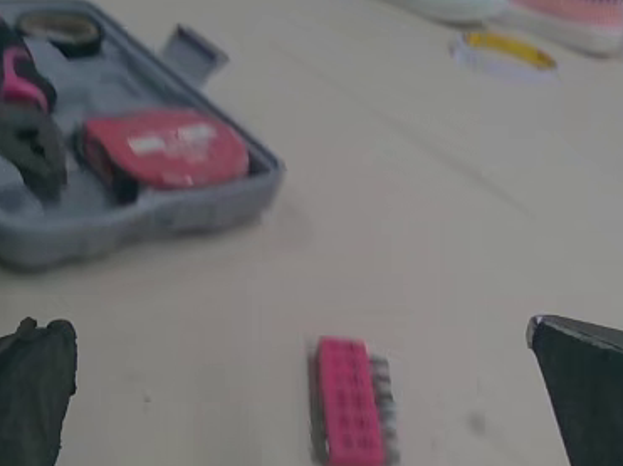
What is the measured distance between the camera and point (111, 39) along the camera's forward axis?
0.346 meters

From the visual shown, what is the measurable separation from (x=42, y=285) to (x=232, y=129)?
11.0 cm

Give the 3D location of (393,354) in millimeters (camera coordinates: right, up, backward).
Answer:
(27, -41, -225)

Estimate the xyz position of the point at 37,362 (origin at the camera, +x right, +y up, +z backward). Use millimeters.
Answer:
(-34, -16, -80)

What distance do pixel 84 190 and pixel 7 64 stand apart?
8.3cm

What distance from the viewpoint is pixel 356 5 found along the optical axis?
22.24 inches

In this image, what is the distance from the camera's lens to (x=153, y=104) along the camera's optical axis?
1.000ft

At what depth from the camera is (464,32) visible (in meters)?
0.569

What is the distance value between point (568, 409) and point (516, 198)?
0.870ft

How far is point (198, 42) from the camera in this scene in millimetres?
321

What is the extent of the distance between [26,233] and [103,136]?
2.50 inches

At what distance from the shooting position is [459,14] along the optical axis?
60.5cm

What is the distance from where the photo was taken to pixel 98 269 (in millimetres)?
220

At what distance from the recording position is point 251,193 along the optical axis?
25.3 centimetres

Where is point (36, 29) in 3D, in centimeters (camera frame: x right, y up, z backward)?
(-14.1, 10.4, -33.3)

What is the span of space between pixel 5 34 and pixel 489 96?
306 millimetres

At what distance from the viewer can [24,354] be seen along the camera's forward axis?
0.252ft

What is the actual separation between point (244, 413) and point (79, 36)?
0.773 feet
